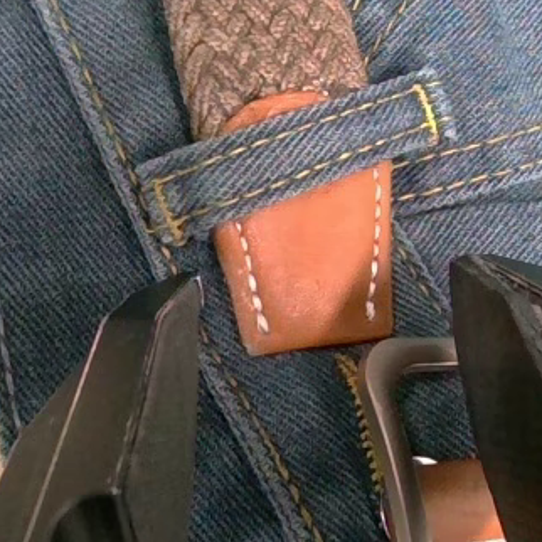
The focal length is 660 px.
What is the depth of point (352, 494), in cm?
9.3
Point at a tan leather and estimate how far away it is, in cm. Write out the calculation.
Location: (308, 265)
Opposite edges: (230, 292), (389, 248)
Apparent size = sqrt((389 - 230)**2 + (292 - 248)**2) = 165 px
Physical size ~ 2.5 cm
Depth = focal length * physical size / apparent size = 660 * 2.5 / 165 = 10.0 cm
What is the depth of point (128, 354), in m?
0.071
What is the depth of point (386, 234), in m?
0.102
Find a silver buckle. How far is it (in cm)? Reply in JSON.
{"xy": [376, 387], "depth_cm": 9.0}
